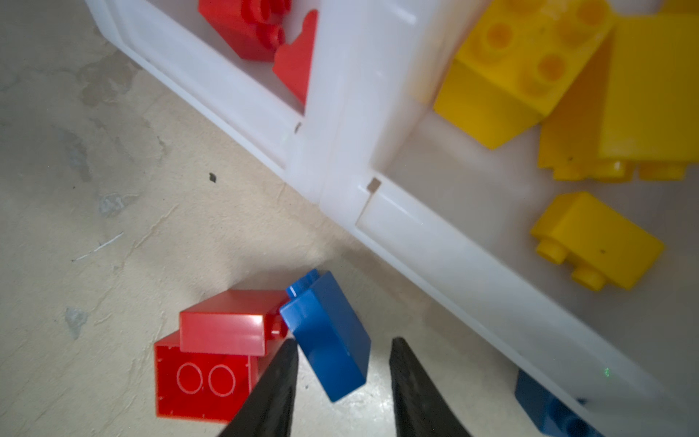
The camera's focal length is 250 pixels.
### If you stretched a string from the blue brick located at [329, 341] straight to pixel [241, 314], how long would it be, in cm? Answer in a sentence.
The real-world distance between the blue brick located at [329, 341] and pixel [241, 314] is approximately 4 centimeters.

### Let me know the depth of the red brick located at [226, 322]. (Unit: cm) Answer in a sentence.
Measured from the camera, the red brick located at [226, 322] is 10 centimeters away.

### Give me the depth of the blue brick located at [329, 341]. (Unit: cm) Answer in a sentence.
The image puts the blue brick located at [329, 341] at a depth of 9 centimeters.

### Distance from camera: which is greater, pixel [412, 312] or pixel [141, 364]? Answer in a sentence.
Of pixel [412, 312] and pixel [141, 364], the more distant from the viewpoint is pixel [141, 364].

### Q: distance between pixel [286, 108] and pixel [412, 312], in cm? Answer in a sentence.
In the real scene, pixel [286, 108] and pixel [412, 312] are separated by 10 centimeters, point to point.

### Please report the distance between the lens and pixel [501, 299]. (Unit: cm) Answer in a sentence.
Pixel [501, 299] lies at roughly 7 centimeters from the camera.

